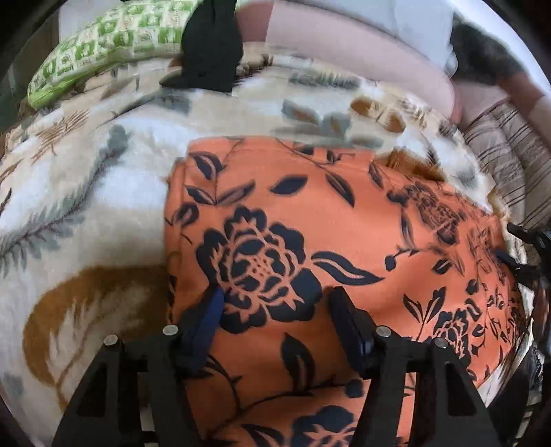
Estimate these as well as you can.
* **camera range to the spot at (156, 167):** 5.9 inches.
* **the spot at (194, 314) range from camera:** 3.1 inches.
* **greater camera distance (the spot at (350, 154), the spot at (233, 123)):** The spot at (233, 123).
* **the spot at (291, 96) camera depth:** 11.1 inches.
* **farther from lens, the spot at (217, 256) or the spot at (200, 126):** The spot at (200, 126).
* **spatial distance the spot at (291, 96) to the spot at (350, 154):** 7.6 inches.
